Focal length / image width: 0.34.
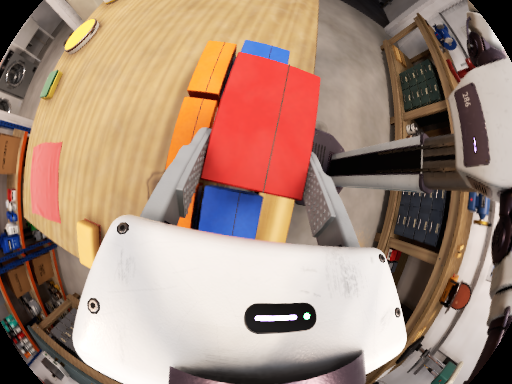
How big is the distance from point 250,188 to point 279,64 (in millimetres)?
105

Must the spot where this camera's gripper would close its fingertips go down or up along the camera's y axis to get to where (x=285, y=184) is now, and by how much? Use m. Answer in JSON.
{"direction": "down", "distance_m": 0.032}

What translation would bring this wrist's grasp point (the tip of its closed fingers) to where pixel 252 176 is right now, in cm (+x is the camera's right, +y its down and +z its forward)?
(-0.4, 2.7, -2.6)

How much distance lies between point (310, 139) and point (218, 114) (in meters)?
0.069

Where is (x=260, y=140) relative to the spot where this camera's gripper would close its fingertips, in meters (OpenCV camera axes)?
(0.002, 0.002, -0.026)

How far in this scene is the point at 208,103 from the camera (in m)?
0.214

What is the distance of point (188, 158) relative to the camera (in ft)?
0.293

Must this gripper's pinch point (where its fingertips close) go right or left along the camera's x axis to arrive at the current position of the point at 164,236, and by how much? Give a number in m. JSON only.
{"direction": "left", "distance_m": 0.027}

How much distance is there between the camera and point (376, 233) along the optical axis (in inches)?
56.74

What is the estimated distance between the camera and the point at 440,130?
3.399 ft

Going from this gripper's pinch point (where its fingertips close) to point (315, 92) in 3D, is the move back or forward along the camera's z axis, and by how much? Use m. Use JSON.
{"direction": "back", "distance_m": 0.021}

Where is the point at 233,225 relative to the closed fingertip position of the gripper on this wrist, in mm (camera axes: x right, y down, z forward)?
(-30, 80, 74)

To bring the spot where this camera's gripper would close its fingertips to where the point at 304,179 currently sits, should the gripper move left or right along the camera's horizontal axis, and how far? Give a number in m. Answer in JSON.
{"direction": "right", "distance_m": 0.034}

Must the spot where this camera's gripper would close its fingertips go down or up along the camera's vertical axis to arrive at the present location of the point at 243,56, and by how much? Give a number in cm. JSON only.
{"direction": "up", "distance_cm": 7.2}

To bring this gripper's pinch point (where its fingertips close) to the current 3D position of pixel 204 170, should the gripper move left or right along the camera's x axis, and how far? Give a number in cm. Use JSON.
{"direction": "left", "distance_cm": 3.5}

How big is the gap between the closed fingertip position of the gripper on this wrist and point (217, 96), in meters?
0.142

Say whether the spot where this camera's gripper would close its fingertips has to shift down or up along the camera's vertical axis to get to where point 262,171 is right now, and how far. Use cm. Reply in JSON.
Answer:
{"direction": "down", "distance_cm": 2.4}

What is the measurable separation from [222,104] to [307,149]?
0.228 ft

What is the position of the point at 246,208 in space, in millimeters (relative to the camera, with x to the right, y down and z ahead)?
(-12, 21, 216)

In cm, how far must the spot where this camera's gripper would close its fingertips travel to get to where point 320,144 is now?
100.6
